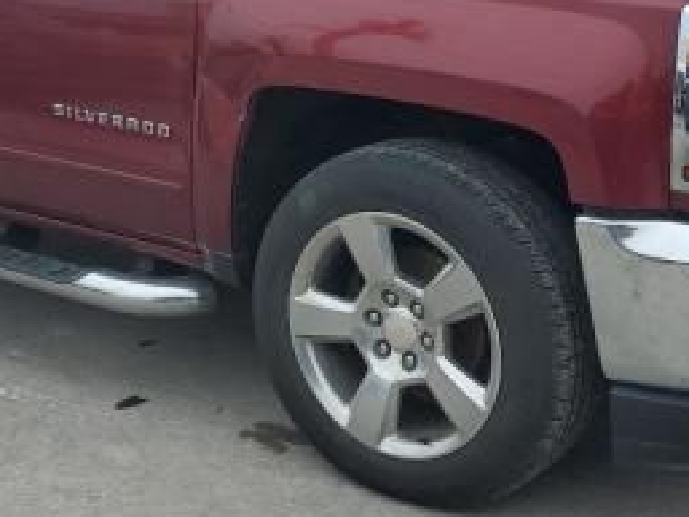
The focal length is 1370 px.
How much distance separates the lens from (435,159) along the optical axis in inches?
121

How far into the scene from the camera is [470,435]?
3131 mm

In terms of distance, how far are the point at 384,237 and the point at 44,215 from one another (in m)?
1.21

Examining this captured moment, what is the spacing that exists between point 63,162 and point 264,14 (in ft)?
2.75

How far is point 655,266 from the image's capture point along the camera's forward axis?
109 inches

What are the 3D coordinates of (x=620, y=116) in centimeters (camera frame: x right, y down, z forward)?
(55, -29, 277)

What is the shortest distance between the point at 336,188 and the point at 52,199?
103cm

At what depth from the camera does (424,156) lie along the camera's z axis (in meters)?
3.09

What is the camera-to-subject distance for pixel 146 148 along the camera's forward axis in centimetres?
356

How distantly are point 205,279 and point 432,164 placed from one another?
924mm

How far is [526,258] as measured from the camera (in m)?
2.94

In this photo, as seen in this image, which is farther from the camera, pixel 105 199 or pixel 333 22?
pixel 105 199

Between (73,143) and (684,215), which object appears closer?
(684,215)

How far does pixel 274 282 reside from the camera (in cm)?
336

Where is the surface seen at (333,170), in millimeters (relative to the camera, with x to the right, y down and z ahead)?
(-26, -208, 3220)

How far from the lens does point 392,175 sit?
3.10 meters

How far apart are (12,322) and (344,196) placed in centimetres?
181

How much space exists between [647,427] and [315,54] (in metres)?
1.09

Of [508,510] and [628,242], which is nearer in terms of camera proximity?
[628,242]

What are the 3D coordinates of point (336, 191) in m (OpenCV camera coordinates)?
(-0.02, -0.16, 3.20)

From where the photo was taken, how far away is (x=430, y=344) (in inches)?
125
